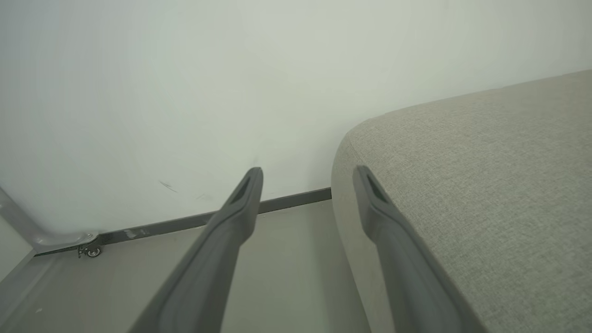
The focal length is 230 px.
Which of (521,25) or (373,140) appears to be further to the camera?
(521,25)

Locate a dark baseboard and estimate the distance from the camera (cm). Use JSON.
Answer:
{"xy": [185, 224], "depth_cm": 77.9}

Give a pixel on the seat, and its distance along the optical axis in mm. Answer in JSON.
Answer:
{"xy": [485, 185], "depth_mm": 210}

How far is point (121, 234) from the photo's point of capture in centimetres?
77.4

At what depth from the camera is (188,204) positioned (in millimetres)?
744

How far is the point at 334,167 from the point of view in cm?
44.0

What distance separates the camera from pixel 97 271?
2.270 ft

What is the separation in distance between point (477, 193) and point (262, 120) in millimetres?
498

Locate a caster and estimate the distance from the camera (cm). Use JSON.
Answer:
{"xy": [90, 250], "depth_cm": 73.3}

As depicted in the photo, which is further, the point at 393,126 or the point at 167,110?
the point at 167,110

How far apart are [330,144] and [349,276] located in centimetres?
35.0

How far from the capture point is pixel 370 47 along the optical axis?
1.723 ft

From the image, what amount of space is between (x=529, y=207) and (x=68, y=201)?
40.61 inches

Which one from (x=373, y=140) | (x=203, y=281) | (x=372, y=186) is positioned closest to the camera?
(x=203, y=281)

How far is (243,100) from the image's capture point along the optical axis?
1.883 feet

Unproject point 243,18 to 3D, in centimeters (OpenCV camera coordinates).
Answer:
(-10.8, -31.0, 47.5)

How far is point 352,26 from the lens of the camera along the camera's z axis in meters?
0.497

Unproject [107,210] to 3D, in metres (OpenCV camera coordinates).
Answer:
(-0.598, 0.143, 0.719)

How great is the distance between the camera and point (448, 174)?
0.236 meters

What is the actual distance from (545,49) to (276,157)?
2.495 ft
